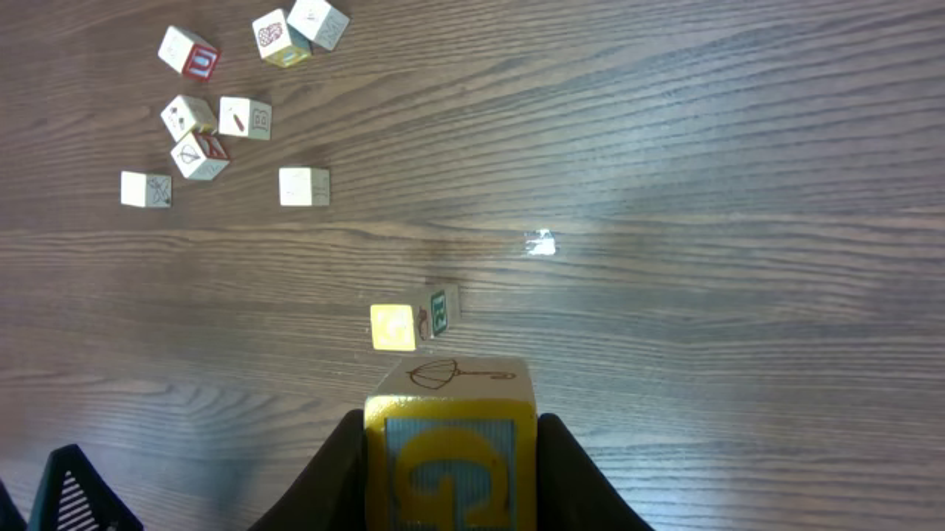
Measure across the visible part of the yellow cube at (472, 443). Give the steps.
Physical size ≈ 2.9 cm
Edge pixels: (368, 443), (535, 443)
Size in the image = 535 - 368 = 167 px
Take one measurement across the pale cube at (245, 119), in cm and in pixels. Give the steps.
Physical size ≈ 3.3 cm
Edge pixels: (244, 137), (247, 97)
Size in the image = √((247 - 244)² + (137 - 97)²) = 40 px
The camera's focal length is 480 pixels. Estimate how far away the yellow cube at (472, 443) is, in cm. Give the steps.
Distance = focal length · physical size / size in the image = 480 · 2.9 / 167 = 8.3 cm
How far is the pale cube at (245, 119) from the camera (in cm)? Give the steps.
Distance = focal length · physical size / size in the image = 480 · 3.3 / 40 = 39.6 cm
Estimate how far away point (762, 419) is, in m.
0.331
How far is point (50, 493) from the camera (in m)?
0.289
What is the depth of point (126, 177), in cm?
44.4
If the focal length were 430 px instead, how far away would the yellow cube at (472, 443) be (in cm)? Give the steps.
Distance = focal length · physical size / size in the image = 430 · 2.9 / 167 = 7.5 cm
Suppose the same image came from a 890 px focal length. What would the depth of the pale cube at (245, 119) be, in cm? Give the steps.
Distance = focal length · physical size / size in the image = 890 · 3.3 / 40 = 73.4 cm
